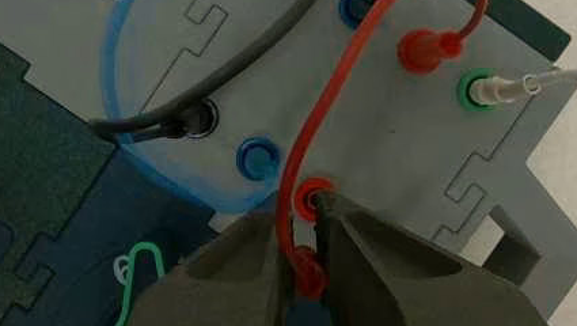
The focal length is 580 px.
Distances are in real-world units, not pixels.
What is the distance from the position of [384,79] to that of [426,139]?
0.076ft

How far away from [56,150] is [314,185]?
0.083m

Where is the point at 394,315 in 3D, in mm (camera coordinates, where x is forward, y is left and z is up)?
(81, -14, -21)

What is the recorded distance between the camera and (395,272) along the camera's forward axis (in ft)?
0.303

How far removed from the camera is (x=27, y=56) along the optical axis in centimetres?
17.8

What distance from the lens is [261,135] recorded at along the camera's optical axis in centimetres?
18.3

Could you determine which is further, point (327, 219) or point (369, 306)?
point (327, 219)

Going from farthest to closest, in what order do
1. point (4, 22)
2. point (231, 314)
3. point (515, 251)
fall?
point (515, 251), point (4, 22), point (231, 314)

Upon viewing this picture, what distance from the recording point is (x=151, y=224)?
18.7cm

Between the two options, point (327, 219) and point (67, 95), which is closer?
point (327, 219)

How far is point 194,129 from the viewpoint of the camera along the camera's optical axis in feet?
0.581

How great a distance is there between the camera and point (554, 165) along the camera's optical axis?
0.908 feet

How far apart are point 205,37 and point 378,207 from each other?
77mm

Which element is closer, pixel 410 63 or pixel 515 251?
pixel 410 63

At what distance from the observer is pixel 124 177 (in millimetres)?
184

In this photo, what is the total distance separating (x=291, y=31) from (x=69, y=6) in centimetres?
7.0

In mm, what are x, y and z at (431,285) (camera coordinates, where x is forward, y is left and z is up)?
(88, -21, -18)

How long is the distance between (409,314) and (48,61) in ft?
0.476

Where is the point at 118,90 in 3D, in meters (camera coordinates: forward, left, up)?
(0.180, 0.054, 0.023)

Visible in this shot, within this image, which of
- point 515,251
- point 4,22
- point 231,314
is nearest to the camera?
point 231,314

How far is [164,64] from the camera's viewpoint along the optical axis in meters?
0.179

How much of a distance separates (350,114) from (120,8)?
0.080 metres

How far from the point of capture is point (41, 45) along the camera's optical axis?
17.8cm
